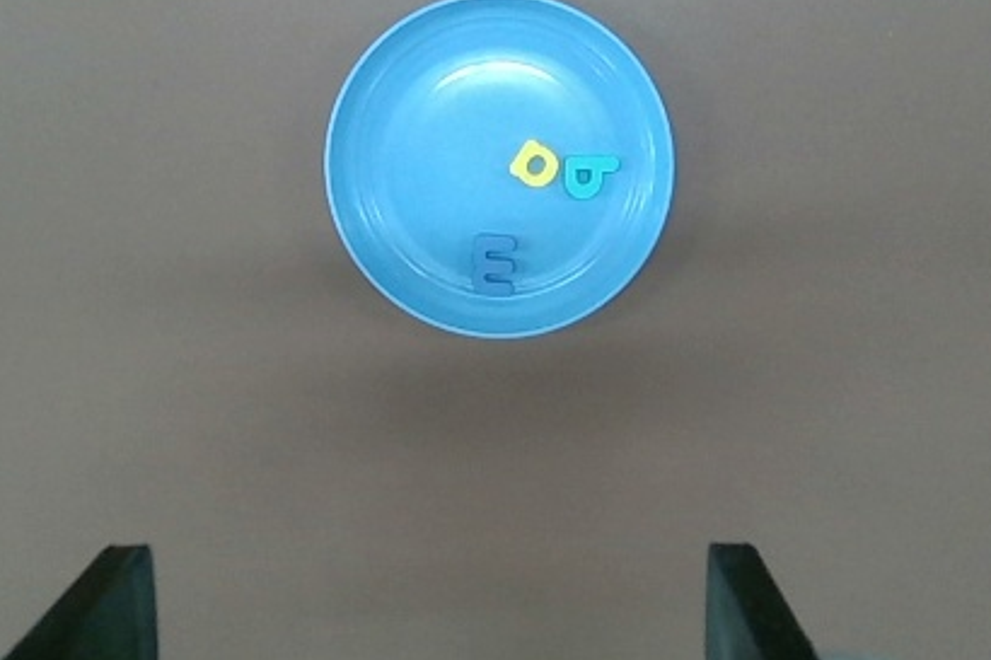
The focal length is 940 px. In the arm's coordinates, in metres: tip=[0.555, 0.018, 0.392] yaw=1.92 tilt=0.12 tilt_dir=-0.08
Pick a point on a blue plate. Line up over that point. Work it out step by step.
Blue plate: at (499, 146)
Where the gripper would land: (508, 186)
Gap right in the picture ≈ -0.005 m
Gap up in the picture ≈ 0.024 m
Picture right, in the arm's axes = (cos(yaw), sin(yaw)) = (cos(1.92), sin(1.92)) = (-0.342, 0.940)
Picture up, in the arm's axes = (-sin(yaw), cos(yaw)) = (-0.940, -0.342)
Move = gap right × picture right + gap up × picture up = -0.005 × (-0.342, 0.940) + 0.024 × (-0.940, -0.342) = (-0.021, -0.013) m
Goal = tip + move = (0.555, 0.018) + (-0.021, -0.013) = (0.534, 0.005) m
Length of the move = √((-0.021)² + (-0.013)²) = 0.025 m
Lined up before the move (within 0.02 m)? 0.025 ≥ 0.02, so no
